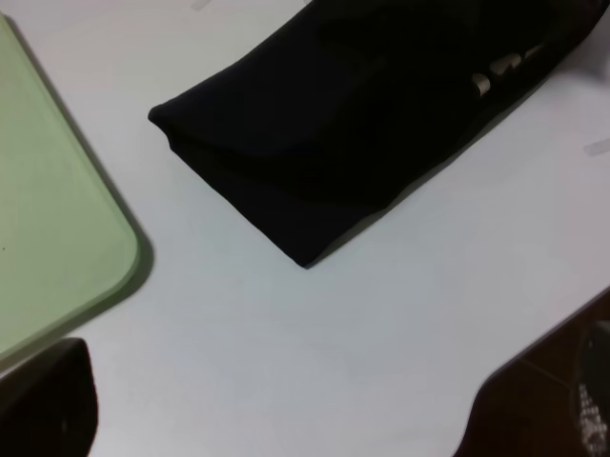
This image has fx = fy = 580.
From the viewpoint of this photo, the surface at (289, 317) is 379 millimetres away.
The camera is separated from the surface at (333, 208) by 409 millimetres.
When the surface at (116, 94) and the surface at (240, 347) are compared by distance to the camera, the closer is the surface at (240, 347).
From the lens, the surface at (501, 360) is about 355 millimetres away.
